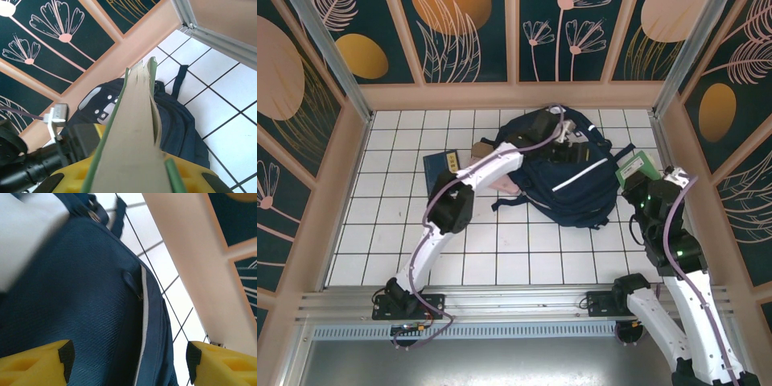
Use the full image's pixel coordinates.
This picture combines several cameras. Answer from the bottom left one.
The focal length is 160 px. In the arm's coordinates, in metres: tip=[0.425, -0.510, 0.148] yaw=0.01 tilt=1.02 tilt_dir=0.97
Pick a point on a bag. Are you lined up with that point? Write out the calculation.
Bag: at (80, 305)
Going straight down, the gripper lands at: (88, 346)
Error right in the picture ~ -0.011 m
Error up in the picture ~ 0.032 m
Picture right, in the arm's axes = (cos(yaw), sin(yaw)) = (cos(0.01), sin(0.01)) = (1.000, 0.010)
Picture up, in the arm's axes = (-sin(yaw), cos(yaw)) = (-0.010, 1.000)
Move = error right * picture right + error up * picture up = -0.011 * (1.000, 0.010) + 0.032 * (-0.010, 1.000) = (-0.011, 0.032) m
New position = tip + move = (0.425, -0.510) + (-0.011, 0.032) = (0.414, -0.478) m
Distance to move = sqrt((-0.011)**2 + 0.032**2) = 0.034 m
Lined up (within 0.02 m)? 0.034 >= 0.02, so no
